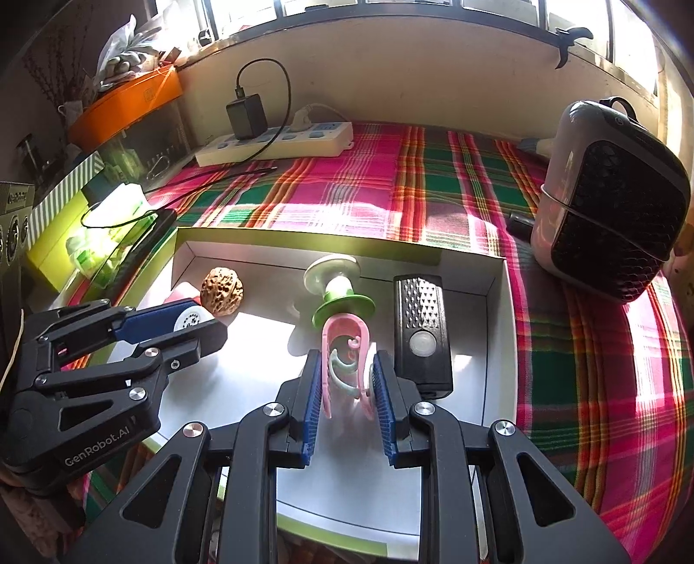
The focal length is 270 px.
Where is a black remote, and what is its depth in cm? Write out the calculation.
Pixel: (423, 334)
Edges: (394, 338), (448, 335)
Apparent size = sqrt((448 - 394)**2 + (338 - 335)**2) = 54 px
Physical size ~ 2.6 cm
Depth = focal length * physical size / apparent size = 270 * 2.6 / 54 = 13.0 cm
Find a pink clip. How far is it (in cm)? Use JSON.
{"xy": [345, 347], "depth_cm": 12.7}
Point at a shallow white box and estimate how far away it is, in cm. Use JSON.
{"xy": [499, 313], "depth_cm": 12.6}
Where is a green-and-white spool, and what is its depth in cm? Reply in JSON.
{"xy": [338, 289], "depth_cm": 13.7}
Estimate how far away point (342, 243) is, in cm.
15.5
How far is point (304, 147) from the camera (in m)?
0.301
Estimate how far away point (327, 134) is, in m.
0.296
